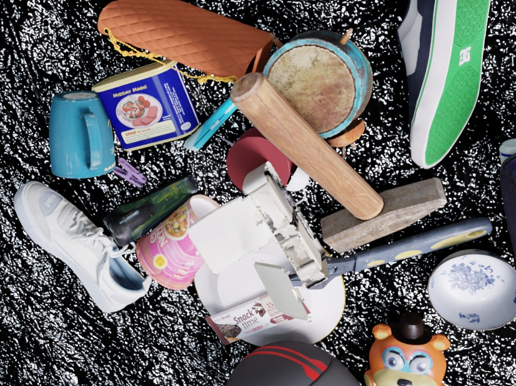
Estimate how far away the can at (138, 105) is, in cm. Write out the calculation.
Edges: (110, 123), (188, 92)
True span parallel to the image plane ≈ 10.7 cm
Span in pixels = √((188 - 110)² + (123 - 92)²) = 84 px
Focal length ≈ 570 px
Depth = focal length · true span / span in pixels = 570 · 10.7 / 84 = 72.6 cm
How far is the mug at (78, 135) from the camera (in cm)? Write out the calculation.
Edges: (82, 90), (82, 178)
True span parallel to the image plane ≈ 11.6 cm
Span in pixels = 178 - 90 = 88 px
Depth = focal length · true span / span in pixels = 570 · 11.6 / 88 = 75.1 cm
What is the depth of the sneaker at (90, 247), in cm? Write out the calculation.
Edges: (20, 187), (134, 302)
True span parallel to the image plane ≈ 23.9 cm
Span in pixels = √((134 - 20)² + (302 - 187)²) = 162 px
Depth = focal length · true span / span in pixels = 570 · 23.9 / 162 = 84.1 cm
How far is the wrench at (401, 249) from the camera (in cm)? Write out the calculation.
Edges: (312, 287), (491, 231)
True span parallel to the image plane ≈ 24.1 cm
Span in pixels = √((491 - 312)² + (287 - 231)²) = 188 px
Depth = focal length · true span / span in pixels = 570 · 24.1 / 188 = 73.1 cm
